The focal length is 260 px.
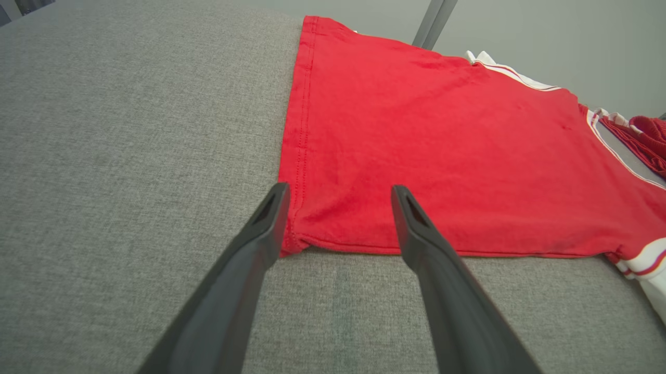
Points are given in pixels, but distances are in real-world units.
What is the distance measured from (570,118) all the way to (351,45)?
11.26 inches

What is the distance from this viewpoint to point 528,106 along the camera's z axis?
303 millimetres

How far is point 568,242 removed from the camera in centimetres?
17.5

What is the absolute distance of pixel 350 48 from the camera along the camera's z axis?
289mm

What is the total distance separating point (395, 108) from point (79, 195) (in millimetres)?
225

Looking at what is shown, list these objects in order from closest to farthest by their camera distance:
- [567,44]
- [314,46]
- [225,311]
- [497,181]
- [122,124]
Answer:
1. [225,311]
2. [122,124]
3. [497,181]
4. [314,46]
5. [567,44]

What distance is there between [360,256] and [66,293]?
5.37 inches

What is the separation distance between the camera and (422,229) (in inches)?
3.19

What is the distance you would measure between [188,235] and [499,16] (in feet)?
2.68

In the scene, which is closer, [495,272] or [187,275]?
[187,275]

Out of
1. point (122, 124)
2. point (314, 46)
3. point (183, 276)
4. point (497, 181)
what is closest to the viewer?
point (183, 276)

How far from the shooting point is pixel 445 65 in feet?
1.08

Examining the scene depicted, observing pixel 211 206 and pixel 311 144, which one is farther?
pixel 311 144

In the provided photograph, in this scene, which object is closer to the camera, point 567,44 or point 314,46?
point 314,46

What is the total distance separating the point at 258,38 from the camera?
0.26 m

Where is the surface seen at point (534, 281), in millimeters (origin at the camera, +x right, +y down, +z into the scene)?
(130, 66, 160)

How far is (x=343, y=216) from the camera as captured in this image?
147 millimetres

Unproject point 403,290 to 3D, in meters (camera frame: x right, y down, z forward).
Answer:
(0.039, 0.061, 0.138)

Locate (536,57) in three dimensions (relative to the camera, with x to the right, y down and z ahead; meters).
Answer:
(0.563, -0.340, 0.681)

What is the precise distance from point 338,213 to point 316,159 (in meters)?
0.04

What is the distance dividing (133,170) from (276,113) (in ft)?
0.32

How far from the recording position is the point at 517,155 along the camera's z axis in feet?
0.76

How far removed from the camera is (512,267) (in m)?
0.16
